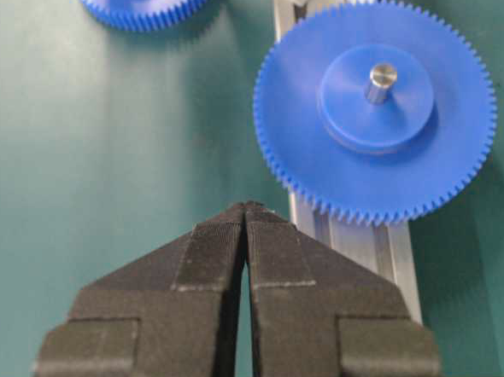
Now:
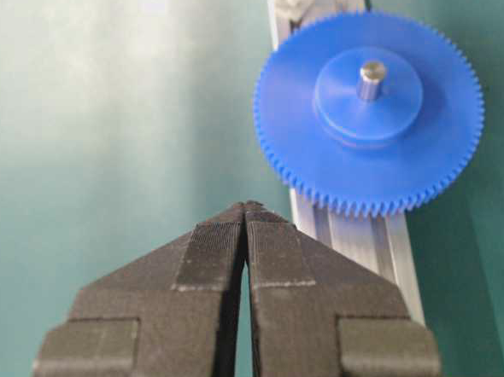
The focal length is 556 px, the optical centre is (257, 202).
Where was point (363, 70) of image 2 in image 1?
[372, 73]
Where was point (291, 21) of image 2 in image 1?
[295, 6]
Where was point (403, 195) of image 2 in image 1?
[408, 206]
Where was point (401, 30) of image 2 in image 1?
[413, 25]
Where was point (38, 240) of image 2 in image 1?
[26, 233]
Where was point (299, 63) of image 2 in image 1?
[303, 58]
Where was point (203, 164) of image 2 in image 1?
[199, 157]
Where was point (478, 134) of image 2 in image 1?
[490, 142]
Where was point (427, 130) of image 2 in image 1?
[436, 136]
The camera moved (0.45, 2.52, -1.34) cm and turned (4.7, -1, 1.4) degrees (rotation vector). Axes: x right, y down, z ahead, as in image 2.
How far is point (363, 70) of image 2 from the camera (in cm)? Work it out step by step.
Same point in image 1: (372, 73)
Lens distortion: small
Corrected for the turn = (372, 73) rotated by (-4.7, 1, -1.4) degrees = (378, 117)
Parallax in y = 117 − 70 = 47 px
Pixels from centre = 117 − 202 = -85 px
Depth = (focal length × move down − pixels from centre × move ahead) / parallax = (556 × 2.52 − (-85) × (-1.34)) / 47 = (1401.12 − 113.9) / 47 = 1287.22 / 47 = 27.4 cm
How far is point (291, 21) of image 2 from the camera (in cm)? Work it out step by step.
Same point in image 1: (295, 6)
Lens distortion: small
Corrected for the turn = (295, 6) rotated by (-4.7, 1, -1.4) degrees = (300, 55)
Parallax in y = 55 − 21 = 34 px
Pixels from centre = 55 − 202 = -147 px
Depth = (focal length × move down − pixels from centre × move ahead) / parallax = (556 × 2.52 − (-147) × (-1.34)) / 34 = (1401.12 − 196.98) / 34 = 1204.14 / 34 = 35.4 cm
